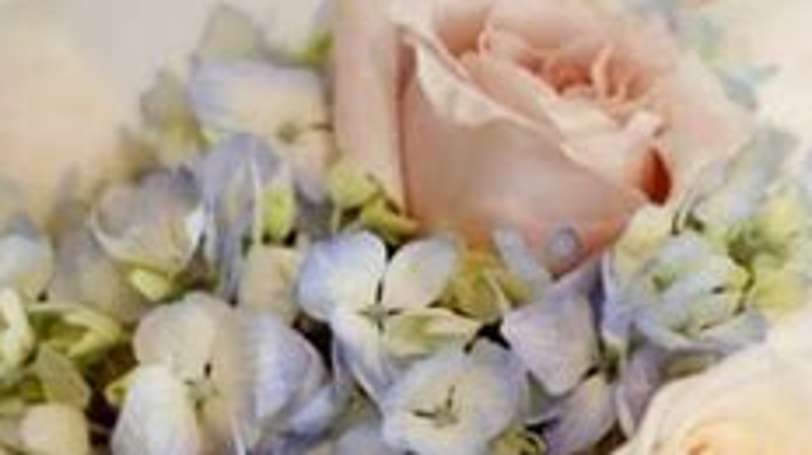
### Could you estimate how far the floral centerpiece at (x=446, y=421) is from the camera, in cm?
about 64.0 centimeters

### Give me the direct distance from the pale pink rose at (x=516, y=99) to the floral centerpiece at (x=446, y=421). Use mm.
about 50 millimeters

